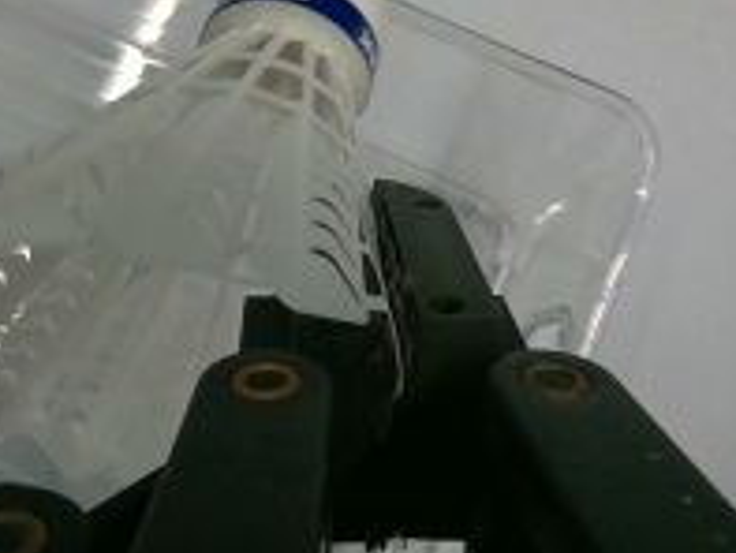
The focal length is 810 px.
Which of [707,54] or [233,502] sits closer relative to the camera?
[233,502]

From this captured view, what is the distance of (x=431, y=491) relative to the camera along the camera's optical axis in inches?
3.37

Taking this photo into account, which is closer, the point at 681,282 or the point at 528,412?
the point at 528,412

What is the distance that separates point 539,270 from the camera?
0.21 meters

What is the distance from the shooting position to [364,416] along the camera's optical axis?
3.35 inches

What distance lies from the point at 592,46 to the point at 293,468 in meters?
0.19

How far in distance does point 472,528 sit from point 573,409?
1.9cm

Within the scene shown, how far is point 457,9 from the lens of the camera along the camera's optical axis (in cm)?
22.3

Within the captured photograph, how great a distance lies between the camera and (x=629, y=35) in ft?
0.74

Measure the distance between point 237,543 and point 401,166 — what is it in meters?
0.17

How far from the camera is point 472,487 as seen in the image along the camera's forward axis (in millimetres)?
85

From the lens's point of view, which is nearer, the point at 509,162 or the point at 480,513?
the point at 480,513

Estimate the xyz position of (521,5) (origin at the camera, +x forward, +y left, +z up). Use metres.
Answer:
(0.225, -0.042, 0.075)

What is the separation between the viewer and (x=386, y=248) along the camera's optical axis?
0.346 feet

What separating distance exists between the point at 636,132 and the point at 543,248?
42 mm

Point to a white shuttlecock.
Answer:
(218, 177)

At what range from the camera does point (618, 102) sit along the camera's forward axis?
0.736 ft

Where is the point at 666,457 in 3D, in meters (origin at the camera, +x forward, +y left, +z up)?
(0.068, -0.023, -0.014)
